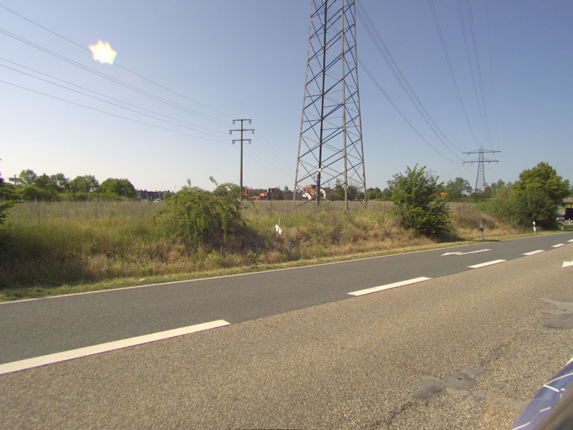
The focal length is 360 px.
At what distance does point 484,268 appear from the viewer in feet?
35.2

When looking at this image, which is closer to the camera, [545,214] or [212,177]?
[212,177]

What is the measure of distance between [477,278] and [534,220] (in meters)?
38.4

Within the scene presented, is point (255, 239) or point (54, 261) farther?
point (255, 239)

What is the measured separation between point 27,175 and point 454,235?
7667cm

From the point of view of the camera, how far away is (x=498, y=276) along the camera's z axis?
934 cm

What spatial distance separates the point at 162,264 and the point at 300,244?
6465 millimetres

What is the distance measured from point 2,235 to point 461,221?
3107 cm

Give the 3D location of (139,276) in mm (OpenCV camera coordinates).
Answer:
(-4091, 1624, 9688)

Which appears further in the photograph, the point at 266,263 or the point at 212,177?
the point at 212,177

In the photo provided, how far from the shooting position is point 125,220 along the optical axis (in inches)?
515

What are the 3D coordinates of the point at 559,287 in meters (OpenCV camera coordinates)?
(5.81, 1.50, 7.90)

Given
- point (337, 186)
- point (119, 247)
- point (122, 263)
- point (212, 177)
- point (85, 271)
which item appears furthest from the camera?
point (337, 186)

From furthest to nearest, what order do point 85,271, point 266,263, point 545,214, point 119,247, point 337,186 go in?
1. point 545,214
2. point 337,186
3. point 266,263
4. point 119,247
5. point 85,271

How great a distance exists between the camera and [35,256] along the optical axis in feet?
29.7

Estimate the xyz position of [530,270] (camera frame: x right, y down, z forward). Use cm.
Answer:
(699, 151, 1056)

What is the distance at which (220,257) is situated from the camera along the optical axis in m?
11.7

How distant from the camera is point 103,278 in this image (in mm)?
8929

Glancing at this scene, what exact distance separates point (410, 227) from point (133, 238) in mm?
18022

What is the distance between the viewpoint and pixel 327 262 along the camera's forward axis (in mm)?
11735

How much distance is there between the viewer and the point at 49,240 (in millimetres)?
9547

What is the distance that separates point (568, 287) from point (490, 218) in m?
29.8

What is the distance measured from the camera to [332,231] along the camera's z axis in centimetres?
1748
